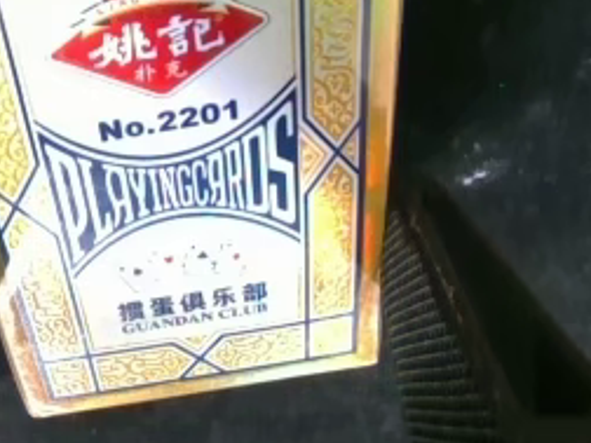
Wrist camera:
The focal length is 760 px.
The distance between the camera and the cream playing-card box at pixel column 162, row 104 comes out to 9.7 centimetres.
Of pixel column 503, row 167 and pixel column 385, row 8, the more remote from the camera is pixel column 503, row 167.
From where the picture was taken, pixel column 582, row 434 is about 8.9 centimetres away.
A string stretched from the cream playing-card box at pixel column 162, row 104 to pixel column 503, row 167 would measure 6.6 centimetres.
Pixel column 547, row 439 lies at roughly 8.7 centimetres from the camera.
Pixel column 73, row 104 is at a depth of 9.3 centimetres.
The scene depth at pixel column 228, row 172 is 10.6 centimetres.
